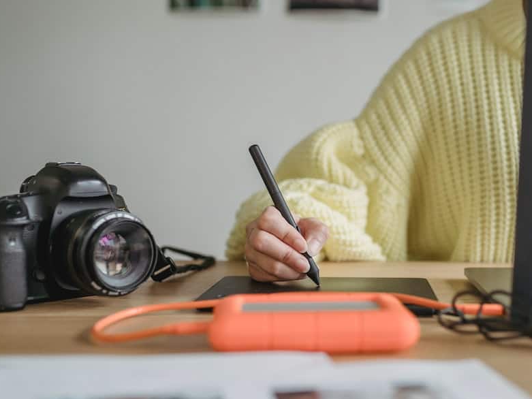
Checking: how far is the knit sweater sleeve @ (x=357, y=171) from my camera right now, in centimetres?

118.5 centimetres.

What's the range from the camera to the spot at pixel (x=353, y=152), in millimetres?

1187 millimetres.

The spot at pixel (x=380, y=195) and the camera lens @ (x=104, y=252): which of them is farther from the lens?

The spot at pixel (x=380, y=195).

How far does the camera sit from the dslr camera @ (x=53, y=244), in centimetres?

73.2 centimetres.

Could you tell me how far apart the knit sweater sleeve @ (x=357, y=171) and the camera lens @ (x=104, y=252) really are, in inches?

19.2 inches.

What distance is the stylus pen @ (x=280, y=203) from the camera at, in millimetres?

840 millimetres.

